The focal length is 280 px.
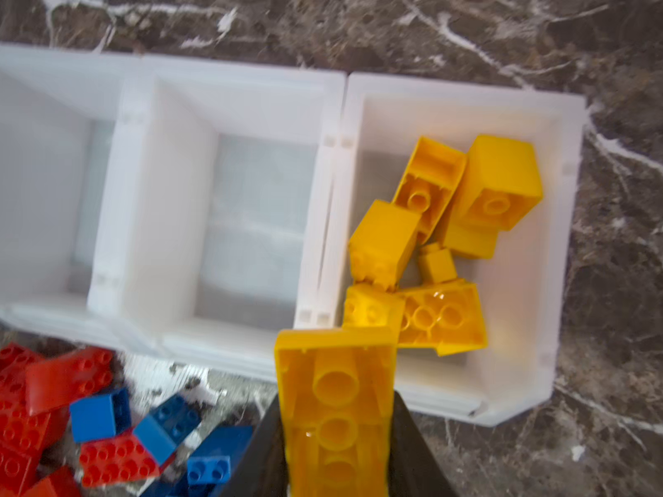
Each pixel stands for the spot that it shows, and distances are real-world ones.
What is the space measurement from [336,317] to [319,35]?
220 mm

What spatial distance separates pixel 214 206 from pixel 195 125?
2.36 inches

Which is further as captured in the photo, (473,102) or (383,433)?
(473,102)

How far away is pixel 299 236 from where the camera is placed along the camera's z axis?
0.227 metres

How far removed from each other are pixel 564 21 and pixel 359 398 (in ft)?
0.994

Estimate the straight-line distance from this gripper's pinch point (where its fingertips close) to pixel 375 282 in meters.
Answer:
0.089

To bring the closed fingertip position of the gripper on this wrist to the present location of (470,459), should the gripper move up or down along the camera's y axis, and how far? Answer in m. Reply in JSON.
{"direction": "down", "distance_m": 0.100}

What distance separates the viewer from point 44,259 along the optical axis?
22.5cm

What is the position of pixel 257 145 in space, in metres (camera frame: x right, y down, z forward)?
(-0.061, -0.080, 0.233)

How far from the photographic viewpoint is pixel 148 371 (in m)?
0.240

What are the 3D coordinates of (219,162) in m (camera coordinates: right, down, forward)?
(-0.094, -0.068, 0.235)

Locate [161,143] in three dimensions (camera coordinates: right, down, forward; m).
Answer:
(-0.104, -0.060, 0.171)

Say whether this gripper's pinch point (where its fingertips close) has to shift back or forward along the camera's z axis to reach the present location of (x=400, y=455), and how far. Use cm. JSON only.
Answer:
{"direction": "back", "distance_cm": 2.6}

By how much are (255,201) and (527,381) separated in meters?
0.210

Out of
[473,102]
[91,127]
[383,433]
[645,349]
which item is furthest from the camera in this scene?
[91,127]

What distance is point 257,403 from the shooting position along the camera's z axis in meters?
0.230

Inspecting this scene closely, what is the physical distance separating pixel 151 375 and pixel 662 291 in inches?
15.94

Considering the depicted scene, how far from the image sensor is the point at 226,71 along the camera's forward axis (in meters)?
0.157

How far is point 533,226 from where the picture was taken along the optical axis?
15.0cm

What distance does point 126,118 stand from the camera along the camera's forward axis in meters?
0.162

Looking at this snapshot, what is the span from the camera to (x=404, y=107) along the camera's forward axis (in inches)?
6.02

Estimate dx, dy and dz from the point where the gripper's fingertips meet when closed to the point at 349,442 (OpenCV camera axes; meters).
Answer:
(0.004, -0.001, -0.019)

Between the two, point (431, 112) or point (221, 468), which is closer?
point (431, 112)

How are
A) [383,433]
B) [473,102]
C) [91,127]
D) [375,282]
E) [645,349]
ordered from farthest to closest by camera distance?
[91,127]
[645,349]
[375,282]
[473,102]
[383,433]

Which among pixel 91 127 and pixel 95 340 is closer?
pixel 95 340

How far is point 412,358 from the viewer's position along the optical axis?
21.0 cm

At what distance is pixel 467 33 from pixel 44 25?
381mm
